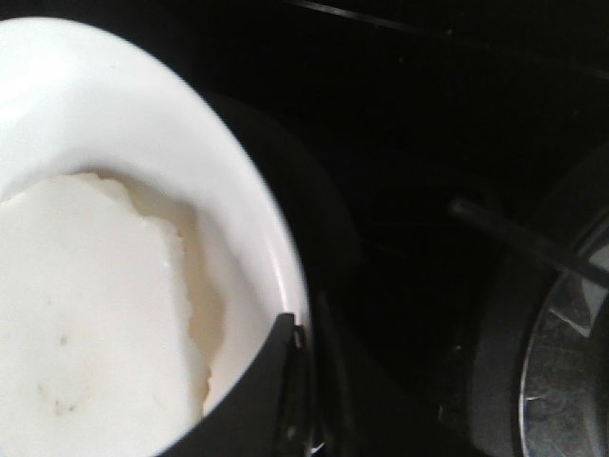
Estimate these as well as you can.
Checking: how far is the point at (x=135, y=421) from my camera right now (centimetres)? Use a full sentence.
The estimated depth of the point at (x=135, y=421) from the camera is 12.9 centimetres.
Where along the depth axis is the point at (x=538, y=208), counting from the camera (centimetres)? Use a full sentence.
Looking through the camera, the point at (x=538, y=208) is about 12.3 centimetres away.
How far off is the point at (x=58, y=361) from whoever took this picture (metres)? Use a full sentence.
The point at (x=58, y=361) lies at roughly 0.138 metres from the camera.
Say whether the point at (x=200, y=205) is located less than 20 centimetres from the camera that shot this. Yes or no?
yes
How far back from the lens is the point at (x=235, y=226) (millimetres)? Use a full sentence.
Seen from the camera, the point at (x=235, y=226) lies at a depth of 125 millimetres.
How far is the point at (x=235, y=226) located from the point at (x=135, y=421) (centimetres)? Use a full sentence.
The straight-line distance between the point at (x=235, y=226) and the point at (x=135, y=421) is 6.0 centimetres.
